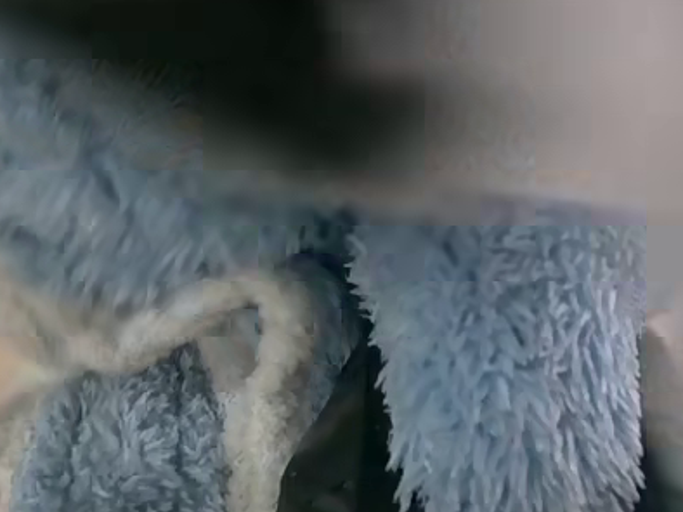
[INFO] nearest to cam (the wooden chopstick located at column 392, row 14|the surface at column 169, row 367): not in this picture
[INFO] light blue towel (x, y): column 501, row 394
